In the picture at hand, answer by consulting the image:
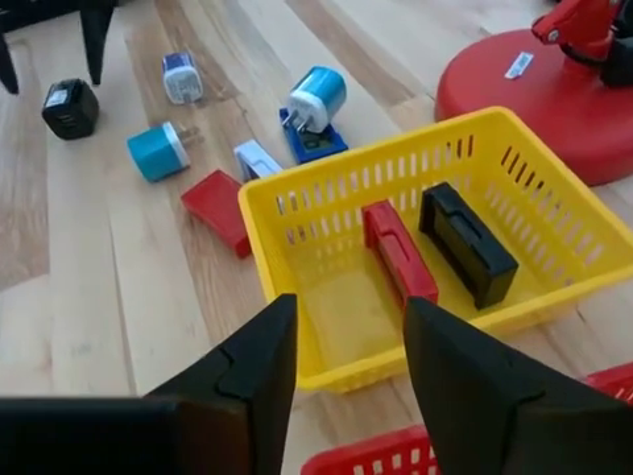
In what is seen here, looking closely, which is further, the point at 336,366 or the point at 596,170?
the point at 596,170

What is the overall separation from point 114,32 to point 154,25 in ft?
0.16

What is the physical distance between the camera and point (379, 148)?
8.94 inches

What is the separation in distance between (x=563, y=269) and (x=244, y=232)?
0.17m

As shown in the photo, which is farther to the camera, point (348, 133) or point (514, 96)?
point (348, 133)

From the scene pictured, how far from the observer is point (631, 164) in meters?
0.26

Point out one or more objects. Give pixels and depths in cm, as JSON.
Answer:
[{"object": "red block", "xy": [398, 253], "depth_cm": 21.2}, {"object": "black block", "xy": [467, 243], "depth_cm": 21.2}, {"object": "yellow tray", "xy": [575, 226], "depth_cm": 20.1}]

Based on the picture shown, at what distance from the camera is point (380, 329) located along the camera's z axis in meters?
0.23

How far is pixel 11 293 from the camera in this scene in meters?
0.27

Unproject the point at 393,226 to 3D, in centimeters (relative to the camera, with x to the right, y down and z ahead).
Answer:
(3.9, -0.6, 22.0)

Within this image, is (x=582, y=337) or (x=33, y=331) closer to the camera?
(x=582, y=337)

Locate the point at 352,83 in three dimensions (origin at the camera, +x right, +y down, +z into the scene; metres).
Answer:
(0.030, -0.129, 0.361)

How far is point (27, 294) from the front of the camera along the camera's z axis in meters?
0.27

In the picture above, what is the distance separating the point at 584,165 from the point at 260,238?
0.20 meters

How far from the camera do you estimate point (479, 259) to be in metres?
0.21

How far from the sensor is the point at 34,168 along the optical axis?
0.35m

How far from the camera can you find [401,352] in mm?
158

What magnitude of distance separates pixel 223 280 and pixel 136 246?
7.1 cm
